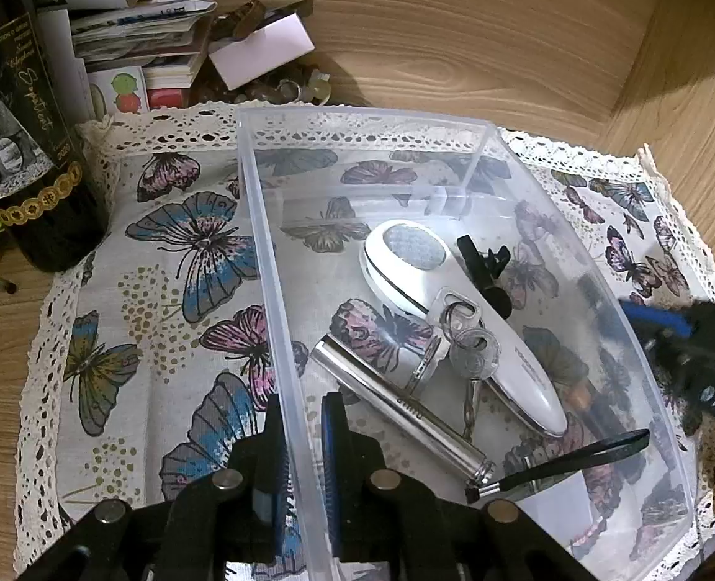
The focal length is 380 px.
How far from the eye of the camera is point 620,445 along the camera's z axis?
13.2 cm

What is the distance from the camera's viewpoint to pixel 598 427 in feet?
0.59

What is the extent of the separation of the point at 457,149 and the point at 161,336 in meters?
0.21

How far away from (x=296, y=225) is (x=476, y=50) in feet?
0.94

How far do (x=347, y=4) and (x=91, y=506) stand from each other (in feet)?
1.32

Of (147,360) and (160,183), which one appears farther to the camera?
(160,183)

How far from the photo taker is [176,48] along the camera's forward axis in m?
0.18

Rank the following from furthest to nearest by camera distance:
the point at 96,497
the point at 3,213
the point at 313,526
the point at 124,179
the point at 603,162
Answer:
the point at 603,162
the point at 124,179
the point at 3,213
the point at 96,497
the point at 313,526

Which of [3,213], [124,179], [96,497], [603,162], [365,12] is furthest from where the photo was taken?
[603,162]

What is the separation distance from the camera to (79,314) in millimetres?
174

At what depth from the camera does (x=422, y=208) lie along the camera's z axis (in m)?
0.26

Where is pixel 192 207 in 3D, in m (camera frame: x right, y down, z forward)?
(-0.105, -0.055, 0.225)

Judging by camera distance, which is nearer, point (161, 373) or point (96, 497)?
point (96, 497)

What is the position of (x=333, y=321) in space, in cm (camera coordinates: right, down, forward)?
(-1.2, 1.6, 20.0)

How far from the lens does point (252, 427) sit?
0.16 metres

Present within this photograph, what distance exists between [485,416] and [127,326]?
195mm

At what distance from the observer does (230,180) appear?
242 millimetres

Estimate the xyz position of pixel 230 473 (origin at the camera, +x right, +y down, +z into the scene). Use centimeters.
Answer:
(-2.7, 4.0, 7.4)

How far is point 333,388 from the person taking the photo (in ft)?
0.58

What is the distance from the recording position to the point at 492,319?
18.8 centimetres

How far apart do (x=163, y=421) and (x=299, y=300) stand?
0.311 ft

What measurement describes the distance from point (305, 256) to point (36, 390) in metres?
0.17

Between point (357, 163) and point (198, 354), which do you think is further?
point (357, 163)
